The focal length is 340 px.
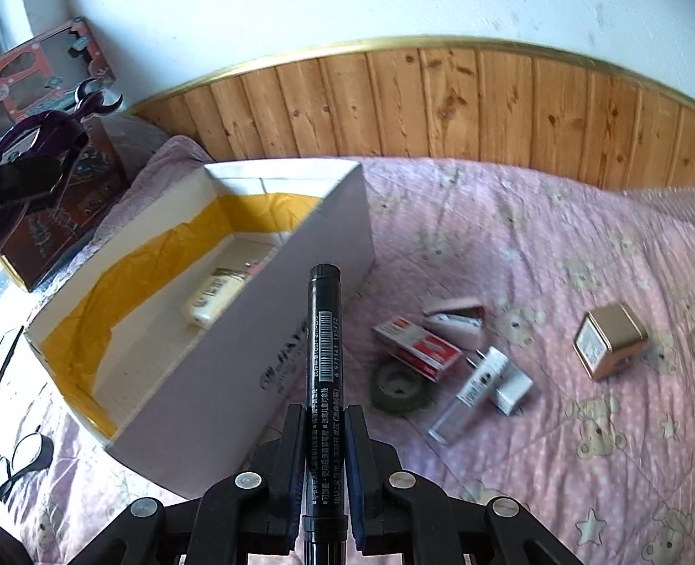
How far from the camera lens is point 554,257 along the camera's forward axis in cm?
35.0

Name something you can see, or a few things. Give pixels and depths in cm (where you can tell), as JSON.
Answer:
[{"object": "brown cube box", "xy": [610, 341], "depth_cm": 20.8}, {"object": "white box", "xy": [267, 295], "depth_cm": 21.7}, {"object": "black marker pen", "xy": [323, 371], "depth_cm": 12.0}, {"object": "clear tube", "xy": [466, 397]}]

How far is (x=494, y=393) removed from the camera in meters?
0.232

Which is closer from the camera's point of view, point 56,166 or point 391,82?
point 56,166

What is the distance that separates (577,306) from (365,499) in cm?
32.5

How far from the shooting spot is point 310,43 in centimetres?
50.9

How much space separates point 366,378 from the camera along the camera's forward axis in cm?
27.3

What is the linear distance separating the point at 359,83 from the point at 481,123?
219 millimetres

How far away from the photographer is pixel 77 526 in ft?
0.576

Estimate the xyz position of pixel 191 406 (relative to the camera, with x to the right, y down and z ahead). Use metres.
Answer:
(-0.089, 0.069, 0.169)

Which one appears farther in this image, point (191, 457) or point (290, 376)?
point (290, 376)

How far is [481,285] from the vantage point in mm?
334

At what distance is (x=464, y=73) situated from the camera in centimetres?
45.1

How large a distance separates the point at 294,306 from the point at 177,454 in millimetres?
132

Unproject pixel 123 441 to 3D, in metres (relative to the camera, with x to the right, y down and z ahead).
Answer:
(-0.112, 0.076, 0.128)

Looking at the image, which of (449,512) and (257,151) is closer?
(449,512)

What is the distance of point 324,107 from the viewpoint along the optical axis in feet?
1.937

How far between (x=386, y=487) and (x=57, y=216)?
945mm
